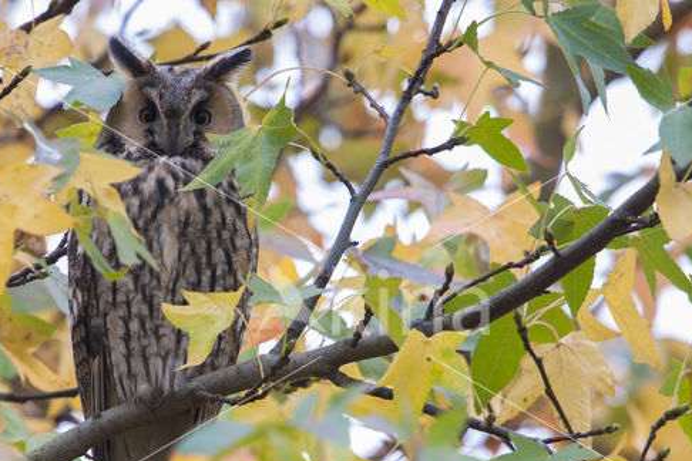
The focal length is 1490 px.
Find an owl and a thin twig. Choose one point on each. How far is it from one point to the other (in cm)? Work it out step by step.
Owl: at (180, 256), depth ≈ 112.3 cm
Thin twig: at (211, 56), depth ≈ 104.9 cm
Gap across the image ≈ 14.3 cm
Depth gap = 112.3 - 104.9 = 7.4 cm
Total distance = √(gap across the image² + depth gap²) = √(14.3² + 7.4²) = 16.1 cm
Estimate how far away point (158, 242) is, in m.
1.12
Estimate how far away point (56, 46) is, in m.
0.93
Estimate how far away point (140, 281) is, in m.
1.12
